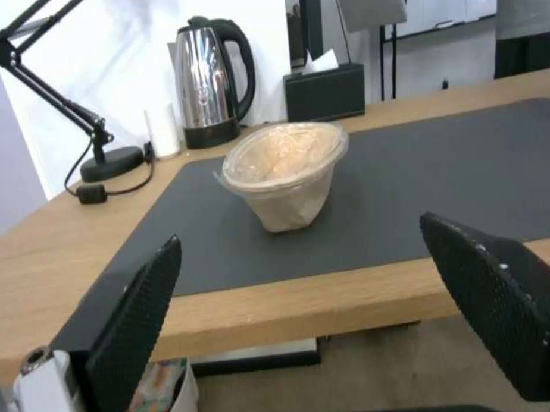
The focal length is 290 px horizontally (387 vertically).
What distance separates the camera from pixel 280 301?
0.260 metres

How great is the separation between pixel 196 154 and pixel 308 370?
836 millimetres

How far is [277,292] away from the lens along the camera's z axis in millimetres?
270

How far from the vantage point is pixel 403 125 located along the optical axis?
607mm

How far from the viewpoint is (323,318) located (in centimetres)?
24.2

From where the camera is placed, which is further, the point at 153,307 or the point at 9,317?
the point at 9,317

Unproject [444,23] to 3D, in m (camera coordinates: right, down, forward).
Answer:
(1.473, -1.188, 2.476)

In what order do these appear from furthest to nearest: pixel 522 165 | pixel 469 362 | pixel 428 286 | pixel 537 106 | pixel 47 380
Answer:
1. pixel 469 362
2. pixel 537 106
3. pixel 522 165
4. pixel 428 286
5. pixel 47 380

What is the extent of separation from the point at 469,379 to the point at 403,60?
2421mm

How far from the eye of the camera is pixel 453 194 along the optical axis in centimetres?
35.0

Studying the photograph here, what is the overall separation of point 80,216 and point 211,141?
0.323m

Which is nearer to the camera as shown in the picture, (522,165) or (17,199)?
(522,165)

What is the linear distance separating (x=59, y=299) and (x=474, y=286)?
41.0cm

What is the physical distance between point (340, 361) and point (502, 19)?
46.68 inches

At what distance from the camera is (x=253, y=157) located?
39.9cm

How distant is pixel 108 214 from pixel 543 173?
65.3cm

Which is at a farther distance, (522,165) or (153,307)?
(522,165)

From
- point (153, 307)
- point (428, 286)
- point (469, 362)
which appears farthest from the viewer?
point (469, 362)

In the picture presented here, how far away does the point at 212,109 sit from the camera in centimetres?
72.2

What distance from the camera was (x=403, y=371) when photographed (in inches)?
44.06

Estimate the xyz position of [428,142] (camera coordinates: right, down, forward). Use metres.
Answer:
(0.268, -0.083, 0.501)

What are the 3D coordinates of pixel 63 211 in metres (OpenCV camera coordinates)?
(-0.417, 0.009, 0.561)

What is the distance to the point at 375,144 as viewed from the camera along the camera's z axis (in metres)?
0.544
